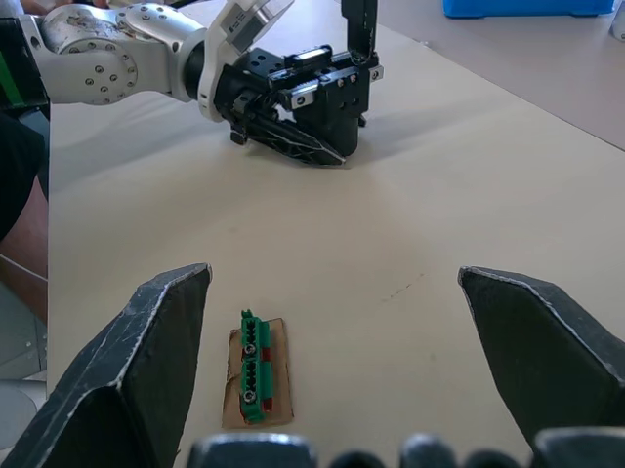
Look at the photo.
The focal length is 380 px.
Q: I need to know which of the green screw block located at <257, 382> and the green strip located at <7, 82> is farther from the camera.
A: the green strip
